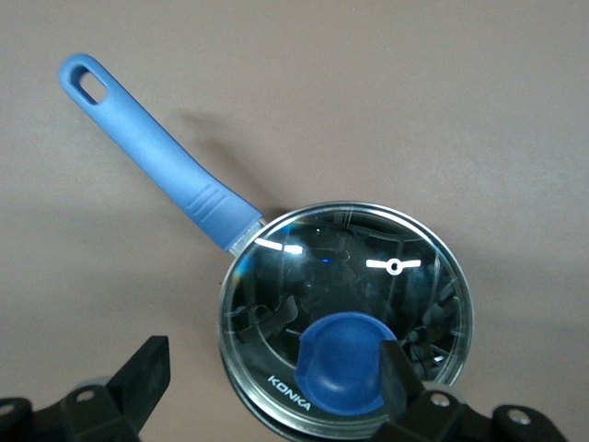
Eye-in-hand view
distance camera to the surface at (490,29) (centimeters): 31.2
camera depth of the surface at (496,87) (centimeters): 31.4
the surface at (65,316) range from camera (centimeters): 34.2
